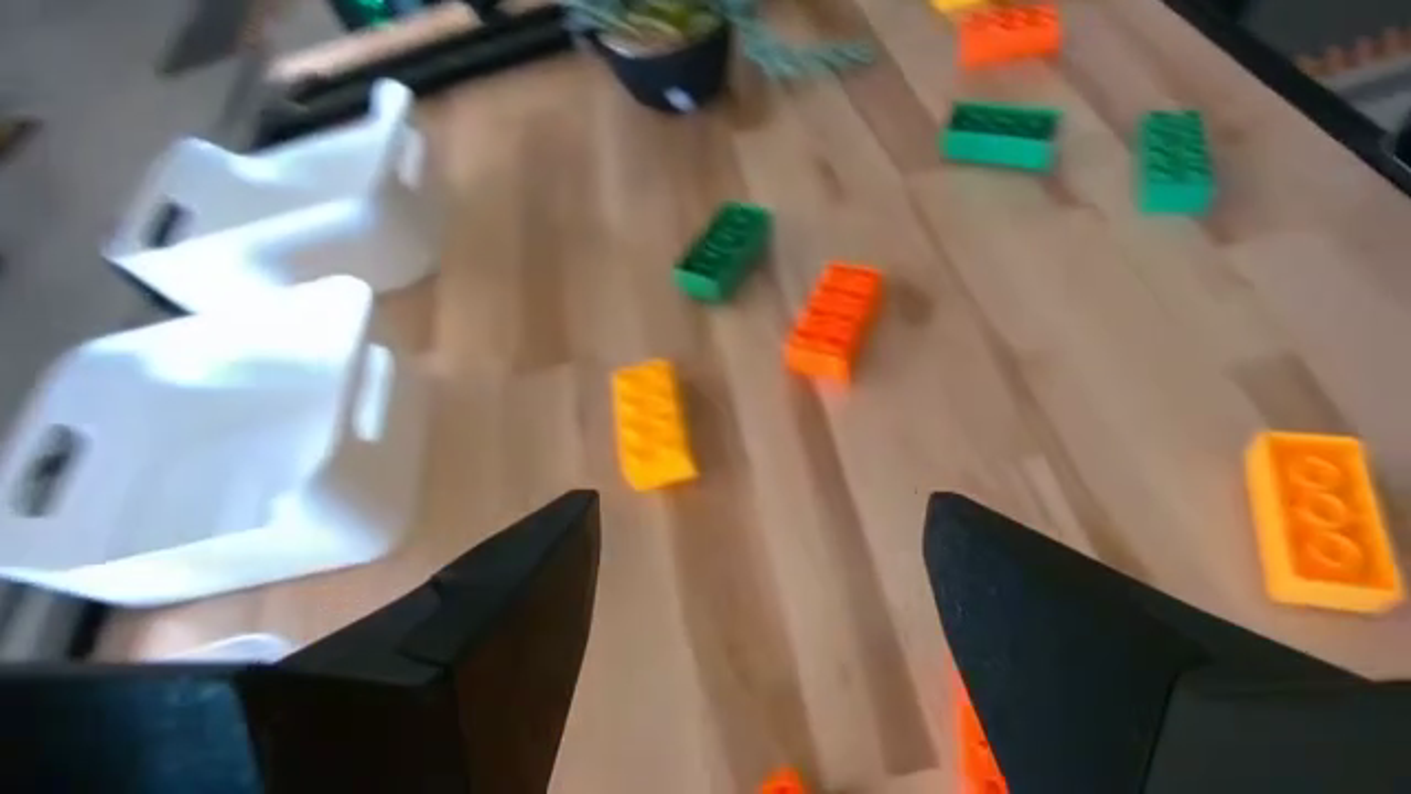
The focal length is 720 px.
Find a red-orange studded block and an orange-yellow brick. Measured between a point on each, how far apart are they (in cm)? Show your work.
Red-orange studded block: pixel (830, 329), depth: about 36.2 cm
Orange-yellow brick: pixel (653, 451), depth: about 34.4 cm
Difference across the image: about 10.6 cm
Depth difference = 36.2 - 34.4 = 1.8 cm
Distance = sqrt(difference across the image^2 + depth difference^2) = sqrt(10.6^2 + 1.8^2) = 10.8 cm
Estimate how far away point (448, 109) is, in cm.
62.9
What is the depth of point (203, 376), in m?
0.424
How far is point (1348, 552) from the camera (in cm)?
25.2
